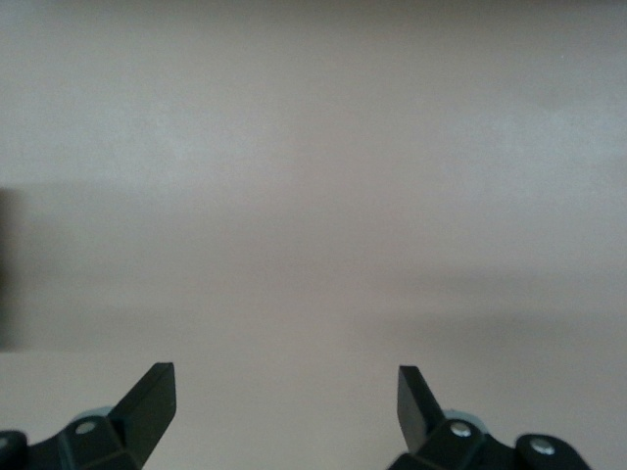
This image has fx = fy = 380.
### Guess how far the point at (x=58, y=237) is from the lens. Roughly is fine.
56 cm

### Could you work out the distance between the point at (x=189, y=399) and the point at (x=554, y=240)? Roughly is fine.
60 cm

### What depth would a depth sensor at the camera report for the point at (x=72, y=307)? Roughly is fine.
57 cm

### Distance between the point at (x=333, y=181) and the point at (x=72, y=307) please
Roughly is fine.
44 cm

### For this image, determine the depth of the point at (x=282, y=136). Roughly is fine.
54 cm

